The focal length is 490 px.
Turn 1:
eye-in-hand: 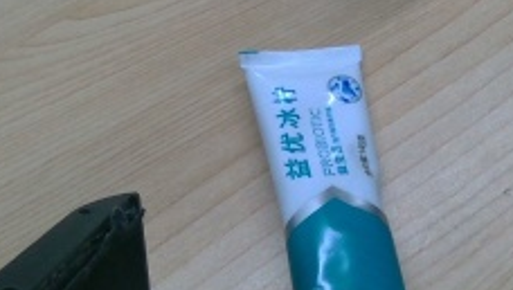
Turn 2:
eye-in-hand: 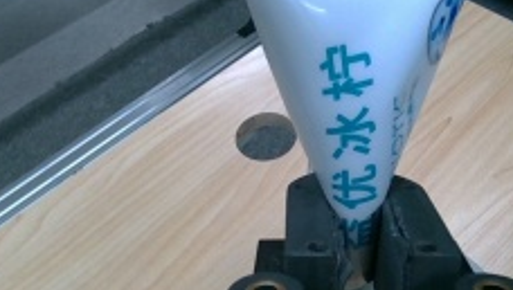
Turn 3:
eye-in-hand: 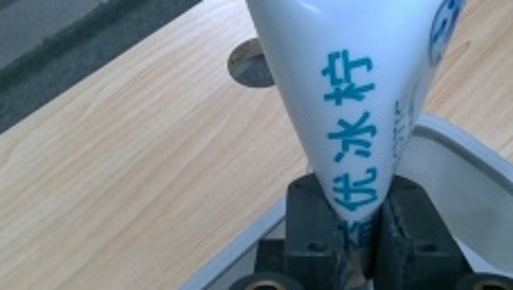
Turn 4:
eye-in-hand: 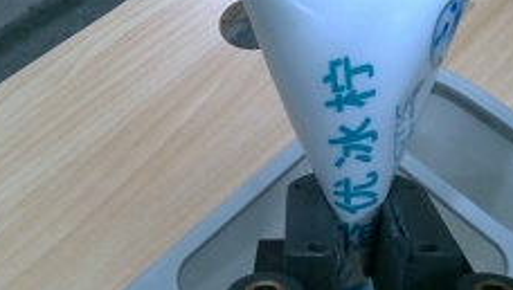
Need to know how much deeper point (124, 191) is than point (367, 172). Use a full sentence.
Point (124, 191) sits deeper in the scene than point (367, 172), by 19.8 cm.
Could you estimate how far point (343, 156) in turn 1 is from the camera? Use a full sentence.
Point (343, 156) in turn 1 sits 15.9 cm from the camera.
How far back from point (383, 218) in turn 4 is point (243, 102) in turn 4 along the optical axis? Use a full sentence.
The distance from the camera to point (243, 102) in turn 4 exceeds that to point (383, 218) in turn 4 by 21.5 cm.
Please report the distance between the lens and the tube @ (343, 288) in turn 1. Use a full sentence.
The distance from the camera to the tube @ (343, 288) in turn 1 is 13.3 cm.
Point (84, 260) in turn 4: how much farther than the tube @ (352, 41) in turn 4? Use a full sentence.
The depth gap between the tube @ (352, 41) in turn 4 and the farther point (84, 260) in turn 4 is 19.3 cm.
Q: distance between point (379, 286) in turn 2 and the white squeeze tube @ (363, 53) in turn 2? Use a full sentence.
The distance of point (379, 286) in turn 2 from the white squeeze tube @ (363, 53) in turn 2 is about 4.7 cm.
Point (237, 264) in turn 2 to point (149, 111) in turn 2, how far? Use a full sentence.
A straight line from point (237, 264) in turn 2 to point (149, 111) in turn 2 would be 97.6 cm long.
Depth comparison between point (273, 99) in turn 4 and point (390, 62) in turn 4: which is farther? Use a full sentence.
Of point (273, 99) in turn 4 and point (390, 62) in turn 4, the more distant from the viewpoint is point (273, 99) in turn 4.
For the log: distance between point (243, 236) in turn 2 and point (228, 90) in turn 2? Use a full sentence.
The Euclidean distance from point (243, 236) in turn 2 to point (228, 90) in turn 2 measures 14.4 cm.
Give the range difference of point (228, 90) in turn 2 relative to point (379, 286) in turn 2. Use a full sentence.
The extra depth of point (228, 90) in turn 2 over point (379, 286) in turn 2 is 34.1 cm.
